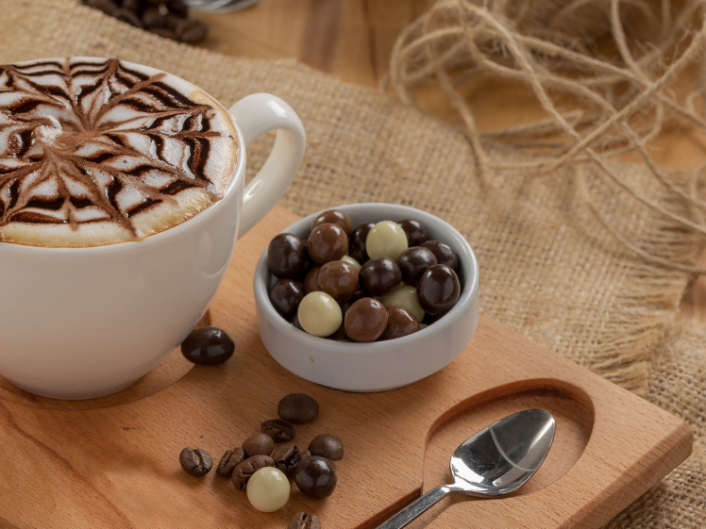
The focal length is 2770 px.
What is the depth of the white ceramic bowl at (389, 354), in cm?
86.0
